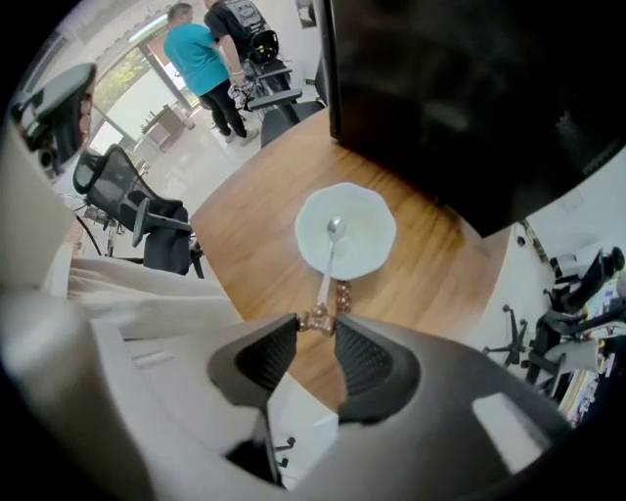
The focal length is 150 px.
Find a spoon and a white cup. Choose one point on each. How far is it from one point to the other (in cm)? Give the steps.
Spoon: at (332, 257), depth ≈ 14.4 cm
White cup: at (371, 228), depth ≈ 14.5 cm
Gap across the image ≈ 5.0 cm
Depth gap = 14.5 − 14.4 = 0.1 cm
Distance = √(gap across the image² + depth gap²) = √(5.0² + 0.1²) = 5.0 cm
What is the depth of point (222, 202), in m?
0.292
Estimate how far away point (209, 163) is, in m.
1.509
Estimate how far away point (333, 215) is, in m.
0.159
